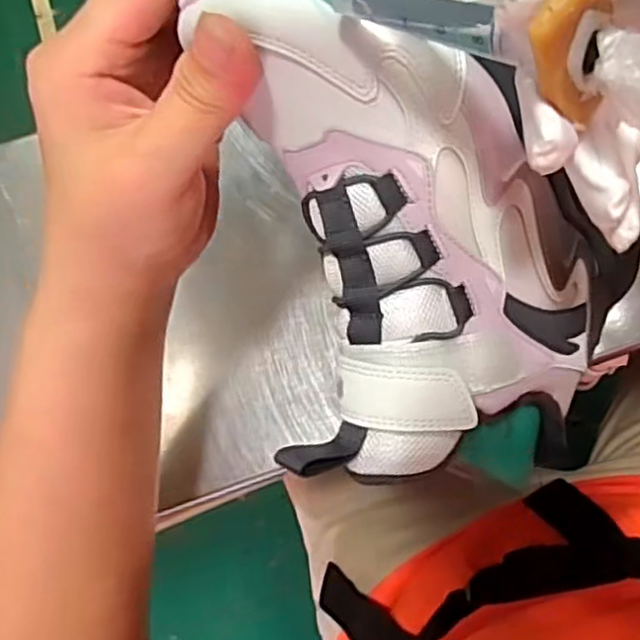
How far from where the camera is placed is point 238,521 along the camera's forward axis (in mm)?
1211

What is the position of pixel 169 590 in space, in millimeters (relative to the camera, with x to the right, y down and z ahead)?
(-205, 401, 1205)

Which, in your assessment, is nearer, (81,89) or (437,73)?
(437,73)

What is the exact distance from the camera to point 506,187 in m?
0.23

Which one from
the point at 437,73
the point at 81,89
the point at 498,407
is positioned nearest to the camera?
the point at 437,73

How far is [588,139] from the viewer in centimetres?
16.8

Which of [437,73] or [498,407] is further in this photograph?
[498,407]

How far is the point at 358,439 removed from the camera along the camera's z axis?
0.24 m

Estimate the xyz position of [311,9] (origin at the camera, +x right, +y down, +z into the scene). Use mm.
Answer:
(-2, -93, 195)

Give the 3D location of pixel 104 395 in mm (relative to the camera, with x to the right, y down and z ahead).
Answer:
(-75, 24, 286)

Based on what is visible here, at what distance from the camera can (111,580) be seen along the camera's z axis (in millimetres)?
318

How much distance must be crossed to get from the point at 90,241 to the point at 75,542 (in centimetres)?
12.5

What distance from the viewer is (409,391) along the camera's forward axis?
0.781ft

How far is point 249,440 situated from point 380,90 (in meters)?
0.24

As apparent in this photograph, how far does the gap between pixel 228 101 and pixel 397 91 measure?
0.171 ft

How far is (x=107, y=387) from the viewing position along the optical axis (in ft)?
0.94

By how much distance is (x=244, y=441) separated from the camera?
0.40 m

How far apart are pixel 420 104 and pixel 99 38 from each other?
102mm

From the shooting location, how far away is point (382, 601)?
20.09 inches

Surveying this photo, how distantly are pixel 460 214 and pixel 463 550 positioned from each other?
0.31 metres

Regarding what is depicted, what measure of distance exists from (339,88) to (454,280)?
78 millimetres

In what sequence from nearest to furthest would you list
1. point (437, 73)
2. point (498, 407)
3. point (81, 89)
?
point (437, 73) → point (81, 89) → point (498, 407)

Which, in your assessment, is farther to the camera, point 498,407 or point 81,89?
point 498,407
